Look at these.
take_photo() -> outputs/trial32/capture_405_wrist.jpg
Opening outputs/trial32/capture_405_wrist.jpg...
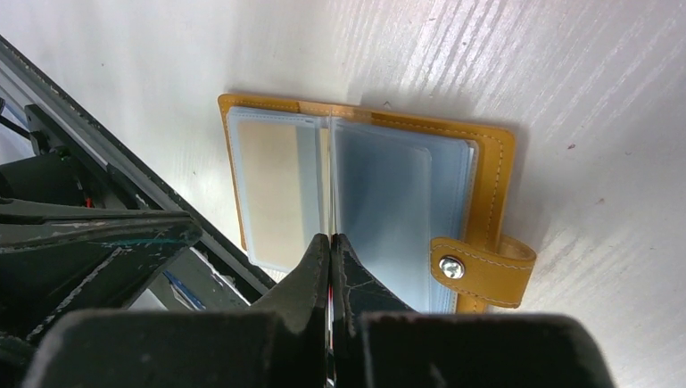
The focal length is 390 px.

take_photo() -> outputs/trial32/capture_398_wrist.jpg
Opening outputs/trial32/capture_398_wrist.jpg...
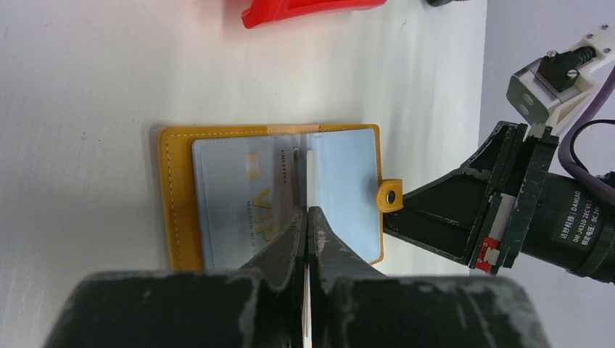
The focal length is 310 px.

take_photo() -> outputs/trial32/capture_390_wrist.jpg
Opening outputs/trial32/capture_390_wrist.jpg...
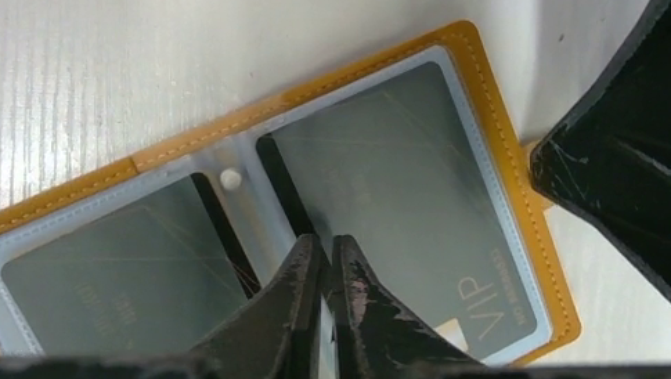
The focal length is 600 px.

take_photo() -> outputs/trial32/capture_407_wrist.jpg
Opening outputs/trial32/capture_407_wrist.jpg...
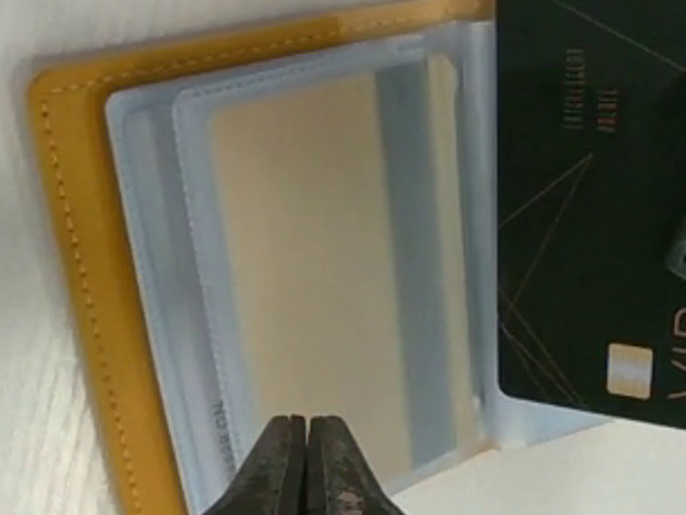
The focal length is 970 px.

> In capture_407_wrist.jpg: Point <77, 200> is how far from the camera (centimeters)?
17.1cm
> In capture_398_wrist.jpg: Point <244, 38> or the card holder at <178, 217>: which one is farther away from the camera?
point <244, 38>
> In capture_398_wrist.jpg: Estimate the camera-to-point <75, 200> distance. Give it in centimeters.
10.3cm
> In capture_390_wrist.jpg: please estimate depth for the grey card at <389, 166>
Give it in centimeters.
17.1cm
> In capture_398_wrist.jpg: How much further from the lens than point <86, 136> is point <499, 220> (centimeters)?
8.3cm
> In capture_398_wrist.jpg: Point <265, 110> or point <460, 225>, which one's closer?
point <265, 110>
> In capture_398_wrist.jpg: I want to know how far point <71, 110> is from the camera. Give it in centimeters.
10.1cm
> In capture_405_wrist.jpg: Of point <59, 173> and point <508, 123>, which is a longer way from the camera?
point <59, 173>
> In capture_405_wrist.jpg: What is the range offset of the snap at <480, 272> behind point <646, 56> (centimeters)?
2.9cm
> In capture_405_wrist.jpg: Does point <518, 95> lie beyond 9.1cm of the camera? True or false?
true
